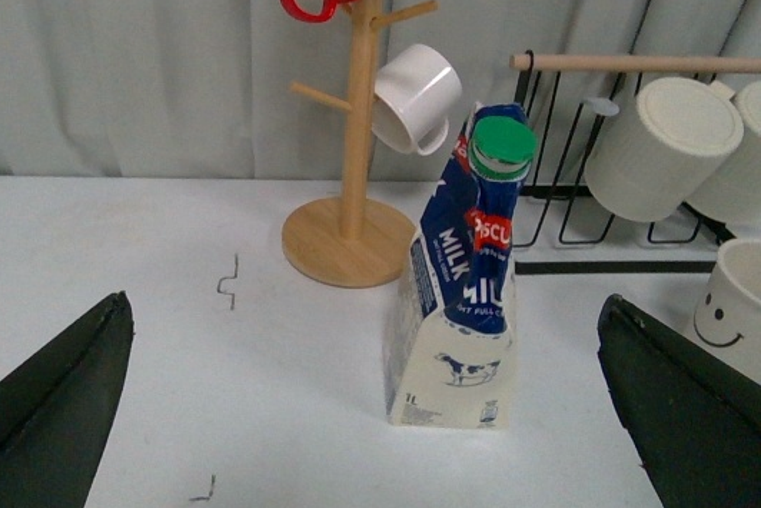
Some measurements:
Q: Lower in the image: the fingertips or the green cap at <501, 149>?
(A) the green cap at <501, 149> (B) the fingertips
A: (B) the fingertips
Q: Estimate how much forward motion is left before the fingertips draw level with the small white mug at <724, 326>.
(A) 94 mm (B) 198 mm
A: (B) 198 mm
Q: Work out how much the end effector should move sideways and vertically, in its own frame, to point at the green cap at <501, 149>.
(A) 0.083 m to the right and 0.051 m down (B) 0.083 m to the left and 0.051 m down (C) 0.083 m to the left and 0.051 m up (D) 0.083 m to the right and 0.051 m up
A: (A) 0.083 m to the right and 0.051 m down
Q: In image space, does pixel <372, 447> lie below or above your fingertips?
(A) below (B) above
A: (A) below
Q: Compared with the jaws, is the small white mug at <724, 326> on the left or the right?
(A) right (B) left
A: (A) right
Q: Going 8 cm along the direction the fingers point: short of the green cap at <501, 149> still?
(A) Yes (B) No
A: (A) Yes
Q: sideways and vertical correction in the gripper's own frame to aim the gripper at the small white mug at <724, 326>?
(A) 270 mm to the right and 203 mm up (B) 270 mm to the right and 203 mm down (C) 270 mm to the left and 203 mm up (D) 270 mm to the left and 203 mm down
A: (B) 270 mm to the right and 203 mm down
